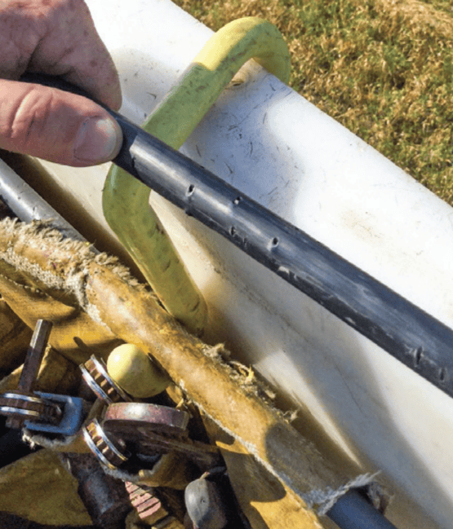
| the yellow plastic knob observed depth (inches) | 16 |
| the yellow plastic knob long side (inches) | 1 |
